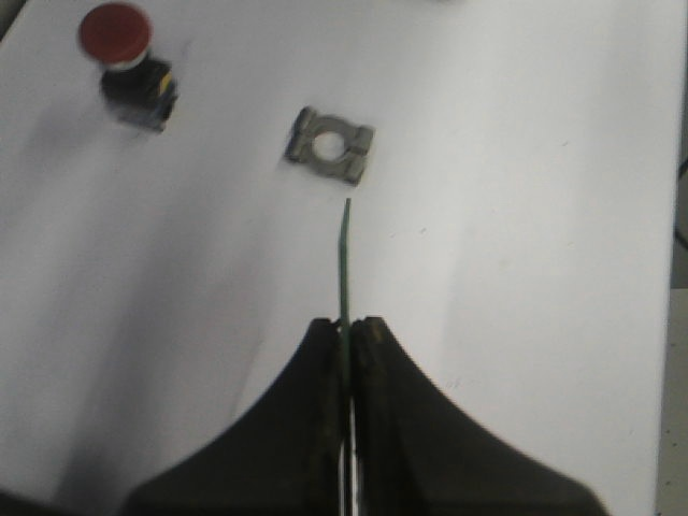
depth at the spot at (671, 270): 34.9 cm.
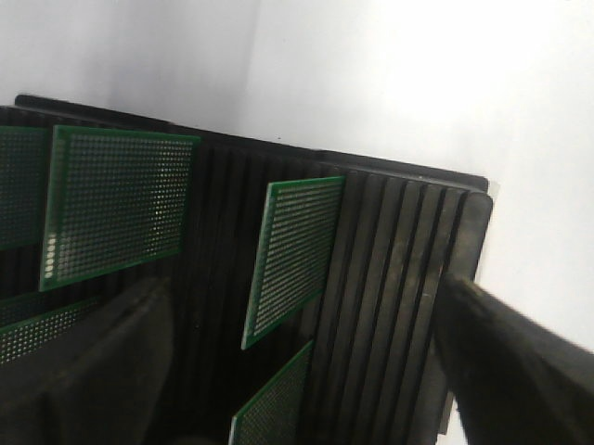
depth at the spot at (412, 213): 22.0 cm.
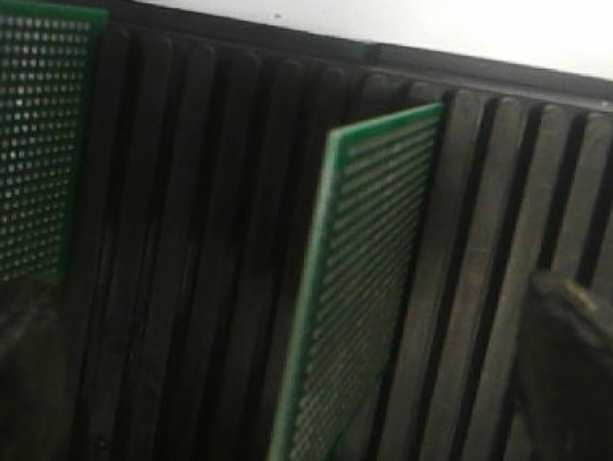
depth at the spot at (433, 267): 17.4 cm.
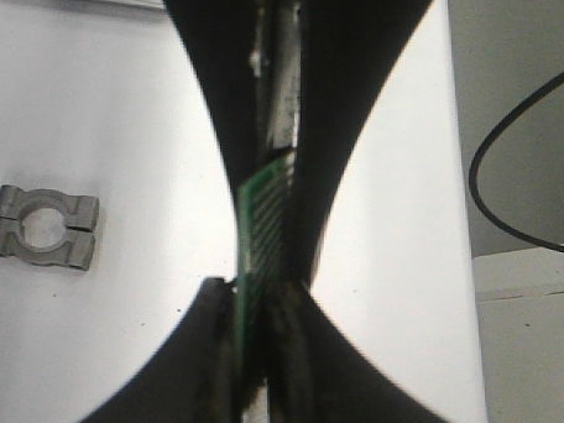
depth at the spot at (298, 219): 12.3 cm.
